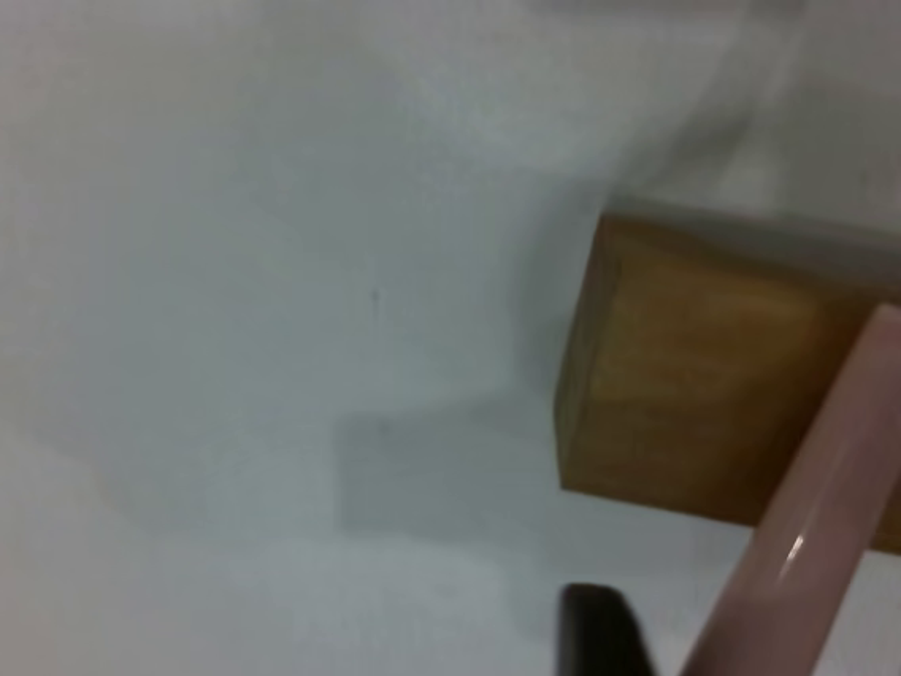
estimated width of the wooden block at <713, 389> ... 1.3 in
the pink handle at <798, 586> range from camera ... 4.4 in
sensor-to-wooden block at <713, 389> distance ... 4.7 in
